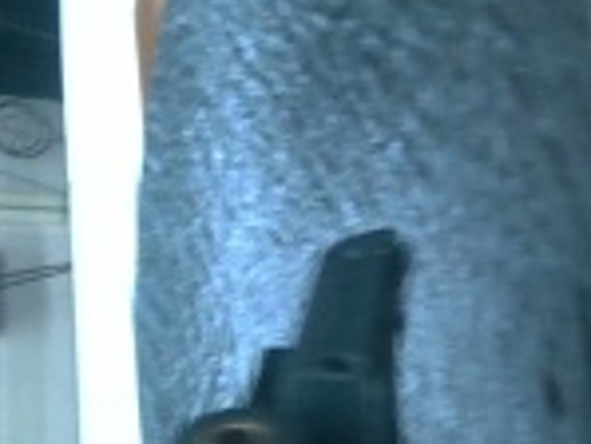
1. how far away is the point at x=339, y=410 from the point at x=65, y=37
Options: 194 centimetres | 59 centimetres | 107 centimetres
59 centimetres
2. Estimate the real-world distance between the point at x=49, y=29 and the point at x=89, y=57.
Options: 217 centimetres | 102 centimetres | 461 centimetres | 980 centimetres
102 centimetres
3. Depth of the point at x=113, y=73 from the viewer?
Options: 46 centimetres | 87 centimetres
46 centimetres
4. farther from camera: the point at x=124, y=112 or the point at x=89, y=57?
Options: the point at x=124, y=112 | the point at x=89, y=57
the point at x=89, y=57
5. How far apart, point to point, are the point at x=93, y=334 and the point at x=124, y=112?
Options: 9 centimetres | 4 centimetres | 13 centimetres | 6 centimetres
13 centimetres
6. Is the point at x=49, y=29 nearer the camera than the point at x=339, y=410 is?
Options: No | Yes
No
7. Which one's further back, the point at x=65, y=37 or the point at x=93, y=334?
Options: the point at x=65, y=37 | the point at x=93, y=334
the point at x=65, y=37
